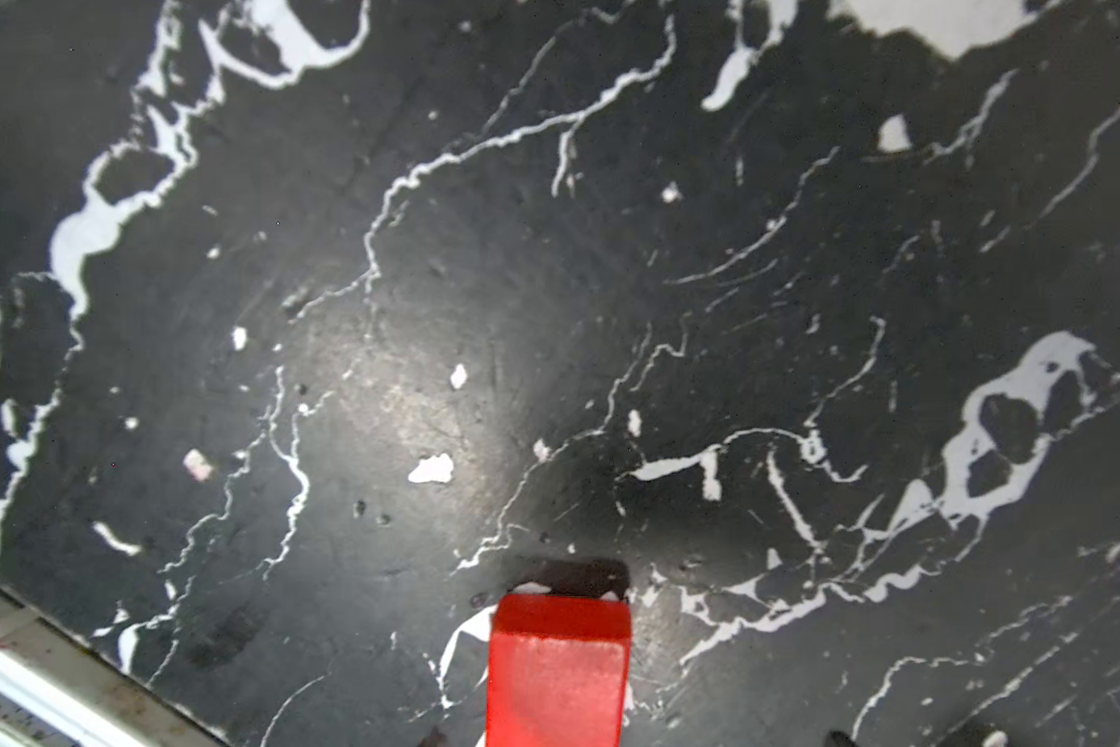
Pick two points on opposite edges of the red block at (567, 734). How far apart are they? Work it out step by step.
Physical size ~ 2.8 cm
Endpoints: (486, 731), (618, 737)
Size in pixels = sqrt((618 - 486)**2 + (737 - 731)**2) = 132 px
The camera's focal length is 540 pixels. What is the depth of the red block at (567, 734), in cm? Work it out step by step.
Depth = focal length * physical size / size in pixels = 540 * 2.8 / 132 = 11.5 cm
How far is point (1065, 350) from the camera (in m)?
0.114
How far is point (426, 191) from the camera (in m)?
0.102
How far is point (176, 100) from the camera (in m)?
0.097
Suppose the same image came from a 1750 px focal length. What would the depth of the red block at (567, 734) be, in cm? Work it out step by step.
Depth = focal length * physical size / size in pixels = 1750 * 2.8 / 132 = 37.1 cm
